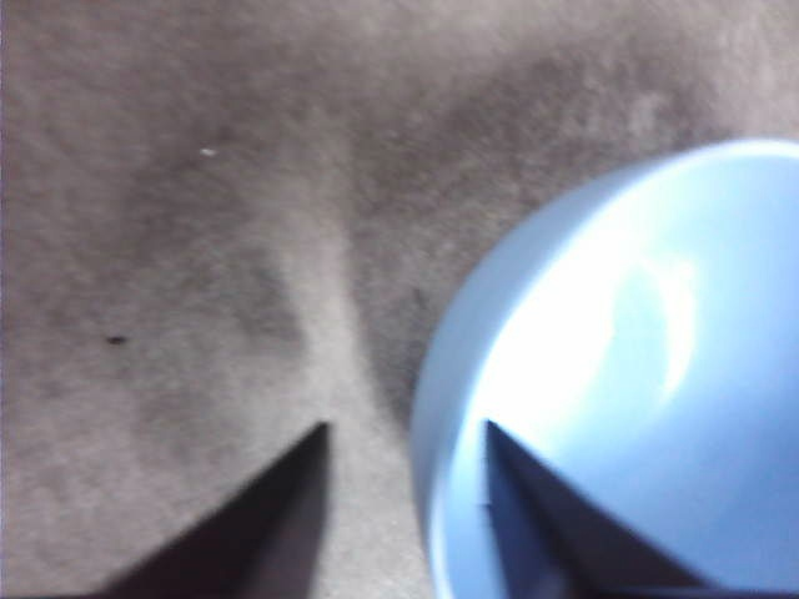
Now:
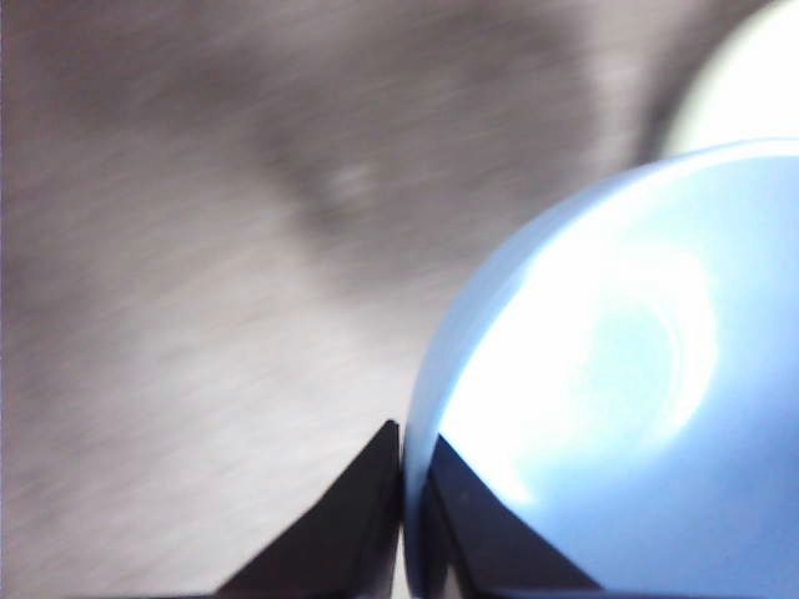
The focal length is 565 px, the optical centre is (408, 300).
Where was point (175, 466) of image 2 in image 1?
[380, 447]
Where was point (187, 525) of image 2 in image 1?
[378, 524]
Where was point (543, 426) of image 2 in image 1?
out of view
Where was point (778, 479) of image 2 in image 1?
out of view
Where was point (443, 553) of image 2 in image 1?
on the gripper
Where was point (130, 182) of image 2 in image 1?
[405, 66]
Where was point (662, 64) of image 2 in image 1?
out of view
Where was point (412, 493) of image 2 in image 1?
on the gripper
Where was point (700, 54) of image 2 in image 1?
out of view
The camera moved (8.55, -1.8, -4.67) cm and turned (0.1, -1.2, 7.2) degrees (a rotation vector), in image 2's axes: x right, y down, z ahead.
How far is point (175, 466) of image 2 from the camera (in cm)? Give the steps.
In image 1: (380, 447)
Lens distortion: small
With the camera's turn undone = (380, 447) rotated by (-0.1, 1.2, -7.2) degrees = (411, 450)
Shift in x = 411 - 175 = 236 px
Pixels from centre = 411 - 408 = 3 px
Depth = (focal length × move right - pixels from centre × move ahead) / shift = (565 × 8.55 - 3 × (-4.67)) / 236 = (4830.75 - (-14.01)) / 236 = 4844.76 / 236 = 20.5 cm
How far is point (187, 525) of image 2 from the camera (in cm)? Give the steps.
In image 1: (378, 524)
Lens distortion: small
With the camera's turn undone = (378, 524) rotated by (-0.1, 1.2, -7.2) degrees = (418, 526)
Shift in x = 418 - 187 = 231 px
Pixels from centre = 418 - 408 = 10 px
Depth = (focal length × move right - pixels from centre × move ahead) / shift = (565 × 8.55 - 10 × (-4.67)) / 231 = (4830.75 - (-46.7)) / 231 = 4877.45 / 231 = 21.1 cm
